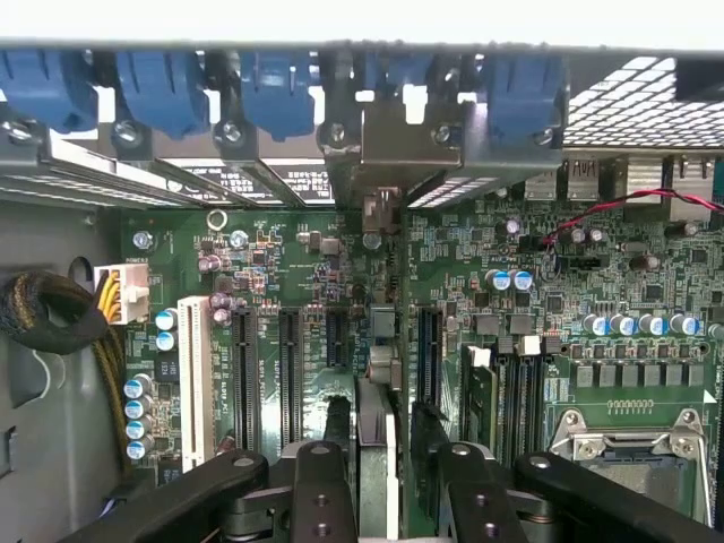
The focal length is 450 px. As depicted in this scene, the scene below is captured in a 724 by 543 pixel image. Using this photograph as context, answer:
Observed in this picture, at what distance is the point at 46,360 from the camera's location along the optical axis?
150 millimetres

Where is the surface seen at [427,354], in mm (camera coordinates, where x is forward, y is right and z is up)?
(194, 29, -34)

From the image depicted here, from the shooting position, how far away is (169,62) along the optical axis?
0.071 m

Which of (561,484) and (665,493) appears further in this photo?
(665,493)

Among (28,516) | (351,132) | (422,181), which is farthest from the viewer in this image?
(28,516)

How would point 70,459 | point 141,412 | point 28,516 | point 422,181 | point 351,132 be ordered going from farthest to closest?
point 141,412
point 70,459
point 28,516
point 422,181
point 351,132

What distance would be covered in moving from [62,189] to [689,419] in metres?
0.270

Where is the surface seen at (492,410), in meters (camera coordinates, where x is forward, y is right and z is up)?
(0.180, 0.053, -0.054)

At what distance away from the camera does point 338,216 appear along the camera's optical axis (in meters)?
0.196

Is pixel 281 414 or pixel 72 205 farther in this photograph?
pixel 281 414

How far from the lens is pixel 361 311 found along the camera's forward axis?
19.9 cm

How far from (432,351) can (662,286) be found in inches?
4.37

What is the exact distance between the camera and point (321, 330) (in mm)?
199

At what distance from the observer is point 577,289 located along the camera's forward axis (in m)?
0.201

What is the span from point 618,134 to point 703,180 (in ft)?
0.186

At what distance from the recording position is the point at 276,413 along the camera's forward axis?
0.656 feet

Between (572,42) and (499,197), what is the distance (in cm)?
15.3

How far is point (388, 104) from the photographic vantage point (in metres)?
0.086

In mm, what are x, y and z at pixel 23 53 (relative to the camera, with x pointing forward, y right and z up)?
(70, -53, 35)

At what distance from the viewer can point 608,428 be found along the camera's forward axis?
206 millimetres

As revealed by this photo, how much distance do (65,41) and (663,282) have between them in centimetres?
23.2

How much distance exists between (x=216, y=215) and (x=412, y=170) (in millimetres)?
122

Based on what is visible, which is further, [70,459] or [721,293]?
[721,293]
